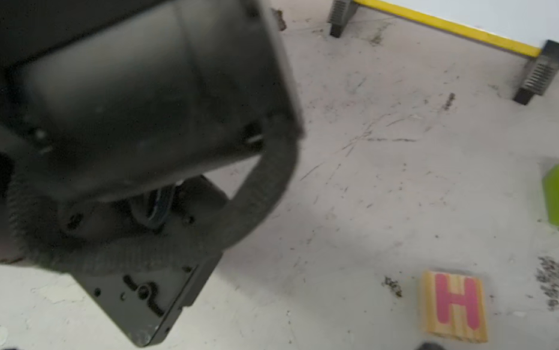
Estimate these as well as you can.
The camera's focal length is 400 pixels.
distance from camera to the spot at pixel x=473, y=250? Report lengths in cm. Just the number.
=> 26.8
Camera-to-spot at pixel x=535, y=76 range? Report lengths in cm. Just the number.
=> 28.2
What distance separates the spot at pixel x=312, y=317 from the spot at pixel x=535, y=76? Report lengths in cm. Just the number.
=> 19.9
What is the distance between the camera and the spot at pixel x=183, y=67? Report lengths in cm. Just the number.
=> 6.3
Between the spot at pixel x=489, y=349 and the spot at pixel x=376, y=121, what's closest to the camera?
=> spot at pixel x=489, y=349
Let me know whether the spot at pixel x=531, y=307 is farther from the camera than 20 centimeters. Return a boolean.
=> True
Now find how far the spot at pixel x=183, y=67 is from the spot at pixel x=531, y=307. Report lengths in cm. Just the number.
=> 25.7
